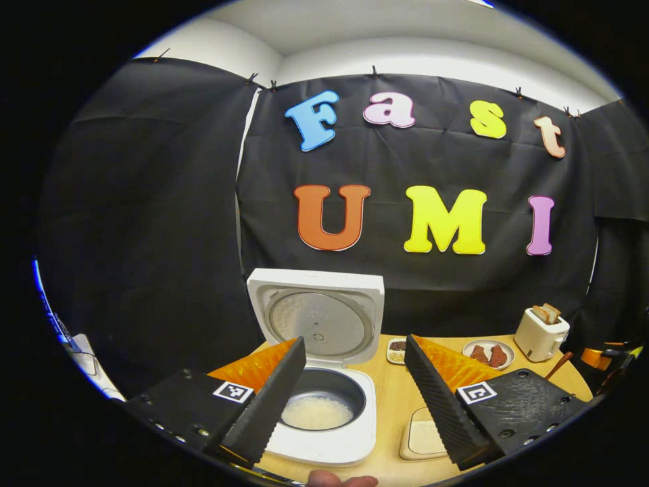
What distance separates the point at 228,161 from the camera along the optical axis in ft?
2.81

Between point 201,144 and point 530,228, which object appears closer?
point 530,228

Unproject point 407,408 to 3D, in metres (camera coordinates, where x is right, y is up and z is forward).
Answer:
(0.168, -0.438, 0.332)

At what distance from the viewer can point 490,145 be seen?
0.61 metres

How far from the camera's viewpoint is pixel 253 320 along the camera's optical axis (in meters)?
1.00

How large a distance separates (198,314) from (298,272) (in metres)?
0.69

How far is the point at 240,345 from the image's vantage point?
35.45 inches

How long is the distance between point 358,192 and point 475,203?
1.560ft

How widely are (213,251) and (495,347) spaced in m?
1.15

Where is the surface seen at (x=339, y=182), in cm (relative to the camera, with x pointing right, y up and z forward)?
(5.3, 28.6, 85.7)

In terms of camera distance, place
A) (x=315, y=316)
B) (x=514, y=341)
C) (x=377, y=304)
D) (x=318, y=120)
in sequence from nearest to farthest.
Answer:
(x=377, y=304) < (x=315, y=316) < (x=514, y=341) < (x=318, y=120)

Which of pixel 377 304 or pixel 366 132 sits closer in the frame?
pixel 377 304

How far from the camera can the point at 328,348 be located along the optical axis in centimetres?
37.3

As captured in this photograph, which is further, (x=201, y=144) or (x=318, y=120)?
(x=318, y=120)

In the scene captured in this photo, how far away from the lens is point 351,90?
0.78m

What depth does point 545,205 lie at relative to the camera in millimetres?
510

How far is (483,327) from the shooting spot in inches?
26.06

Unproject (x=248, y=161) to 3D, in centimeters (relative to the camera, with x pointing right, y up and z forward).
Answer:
(-38.1, 44.0, 92.9)

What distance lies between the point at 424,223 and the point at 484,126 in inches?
23.45

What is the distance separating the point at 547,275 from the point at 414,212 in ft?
2.22

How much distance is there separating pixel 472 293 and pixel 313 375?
0.69 meters

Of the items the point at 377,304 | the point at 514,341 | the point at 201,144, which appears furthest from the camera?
the point at 201,144

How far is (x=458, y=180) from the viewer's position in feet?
2.30
